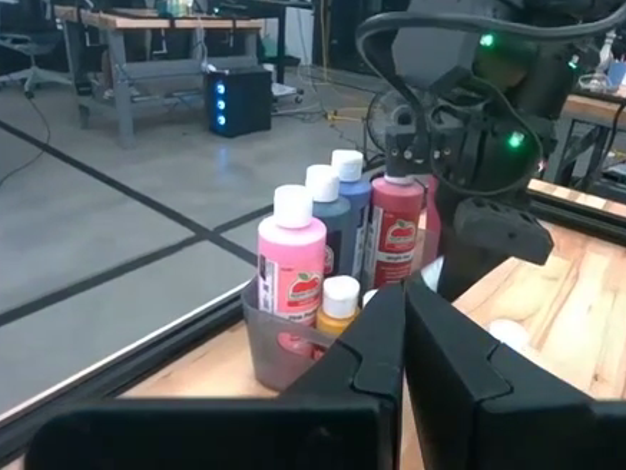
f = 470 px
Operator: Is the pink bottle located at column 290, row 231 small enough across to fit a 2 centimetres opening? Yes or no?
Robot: no
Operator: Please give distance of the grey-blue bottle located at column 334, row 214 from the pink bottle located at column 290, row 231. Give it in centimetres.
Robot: 5.4 centimetres
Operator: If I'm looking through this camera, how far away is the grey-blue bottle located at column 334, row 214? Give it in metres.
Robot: 0.370 metres
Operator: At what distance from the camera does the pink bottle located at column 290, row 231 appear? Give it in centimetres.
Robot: 32.6 centimetres
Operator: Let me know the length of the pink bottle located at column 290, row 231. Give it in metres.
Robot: 0.099 metres
